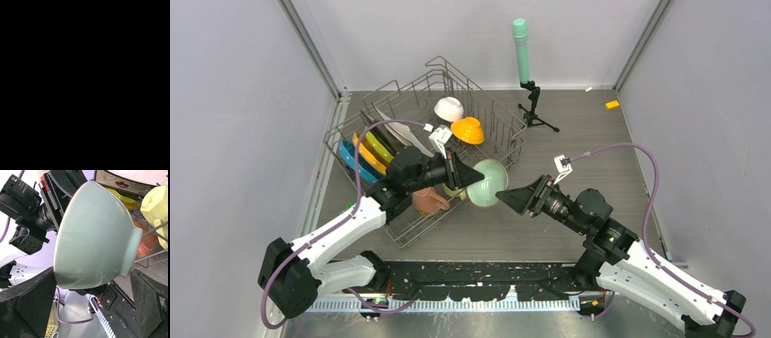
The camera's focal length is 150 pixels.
Q: Depth of pixel (x=132, y=194) from the viewer, in cm? Tell me briefly.
A: Roughly 42 centimetres.
Q: Is pixel (x=25, y=205) in excess of 60 centimetres from the lens? Reply YES or NO.
A: NO
Q: Work out how far pixel (x=127, y=241) is from the camera's viewpoint. I need it in cm. Tell me briefly.
A: That's 13 centimetres.
Q: Does pixel (x=73, y=275) sit beyond the 30 centimetres mark from the camera? Reply YES or NO.
A: NO
Q: Pixel (x=81, y=306) or pixel (x=158, y=268): which one is nearer the camera? Tell me briefly.
A: That's pixel (x=158, y=268).
Q: What is the distance between the camera and pixel (x=131, y=209), in cm? Tell me briefly.
A: It's roughly 49 centimetres from the lens.
